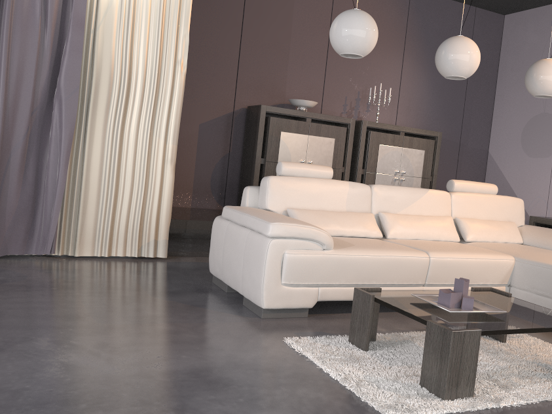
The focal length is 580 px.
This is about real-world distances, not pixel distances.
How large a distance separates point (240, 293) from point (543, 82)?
275 cm

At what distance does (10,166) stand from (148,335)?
6.23 feet

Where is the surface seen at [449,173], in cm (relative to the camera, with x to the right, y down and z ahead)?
(215, -41, 709)

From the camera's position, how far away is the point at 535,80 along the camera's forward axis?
4.25 metres

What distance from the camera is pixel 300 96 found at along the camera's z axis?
20.1 ft

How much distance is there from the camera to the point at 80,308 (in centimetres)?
302

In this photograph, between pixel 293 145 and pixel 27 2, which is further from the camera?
pixel 293 145

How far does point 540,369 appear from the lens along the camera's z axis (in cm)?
271

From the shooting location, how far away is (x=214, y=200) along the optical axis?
5877 millimetres

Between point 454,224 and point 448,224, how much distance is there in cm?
20

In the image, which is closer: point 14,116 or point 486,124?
point 14,116

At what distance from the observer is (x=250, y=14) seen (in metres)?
5.80

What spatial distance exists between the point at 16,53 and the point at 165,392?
271cm

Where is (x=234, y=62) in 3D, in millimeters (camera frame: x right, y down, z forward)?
(-413, -1452, 5795)

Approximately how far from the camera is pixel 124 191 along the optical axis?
4.37 metres

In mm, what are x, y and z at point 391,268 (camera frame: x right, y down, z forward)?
(682, 362, 3401)

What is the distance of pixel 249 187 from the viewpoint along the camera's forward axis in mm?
3892

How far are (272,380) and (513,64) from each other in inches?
239

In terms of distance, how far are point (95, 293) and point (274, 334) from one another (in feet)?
3.66

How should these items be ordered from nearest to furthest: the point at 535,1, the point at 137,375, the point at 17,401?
the point at 17,401 → the point at 137,375 → the point at 535,1

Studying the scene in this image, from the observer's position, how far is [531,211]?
262 inches

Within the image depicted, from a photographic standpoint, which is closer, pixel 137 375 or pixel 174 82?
pixel 137 375

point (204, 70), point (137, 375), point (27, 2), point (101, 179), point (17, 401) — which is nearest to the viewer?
point (17, 401)
